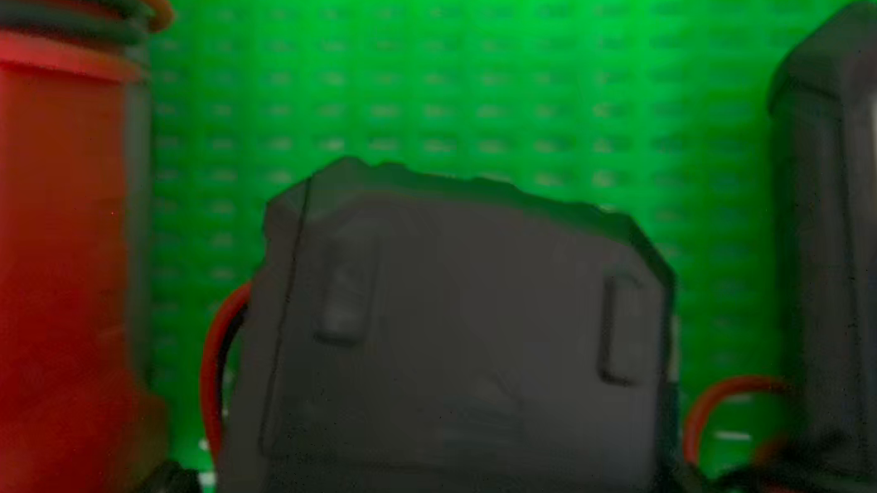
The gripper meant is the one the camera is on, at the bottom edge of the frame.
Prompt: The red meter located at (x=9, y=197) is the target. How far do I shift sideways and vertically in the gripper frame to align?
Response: left by 6.0cm / up by 4.9cm

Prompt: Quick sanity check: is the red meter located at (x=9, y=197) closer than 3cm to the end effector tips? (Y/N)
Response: N

